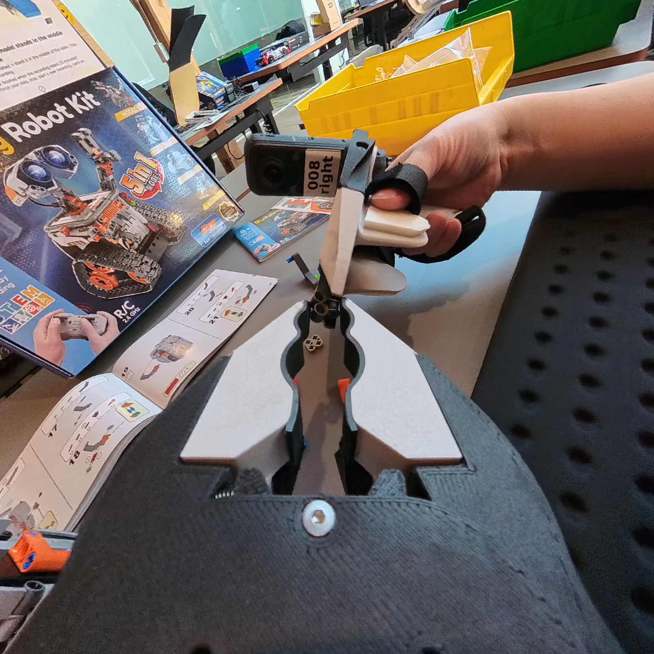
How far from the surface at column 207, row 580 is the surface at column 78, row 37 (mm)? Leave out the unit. 635
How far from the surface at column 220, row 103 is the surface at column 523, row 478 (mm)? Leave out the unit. 2581
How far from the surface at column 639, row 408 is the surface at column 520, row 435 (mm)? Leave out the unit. 56
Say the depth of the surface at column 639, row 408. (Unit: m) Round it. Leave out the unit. 0.13
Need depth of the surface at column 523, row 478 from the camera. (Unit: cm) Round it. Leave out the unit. 6
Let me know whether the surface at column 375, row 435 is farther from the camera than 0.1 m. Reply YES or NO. NO.
